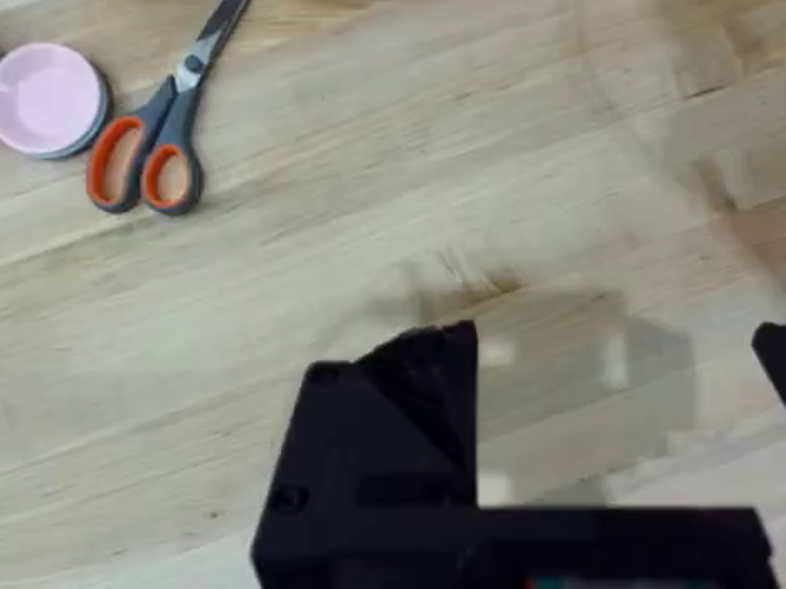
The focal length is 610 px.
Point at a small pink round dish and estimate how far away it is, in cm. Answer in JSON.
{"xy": [46, 98], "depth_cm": 43.4}
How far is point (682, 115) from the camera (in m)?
0.445
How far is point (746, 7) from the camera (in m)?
0.453
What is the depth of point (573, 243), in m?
0.436
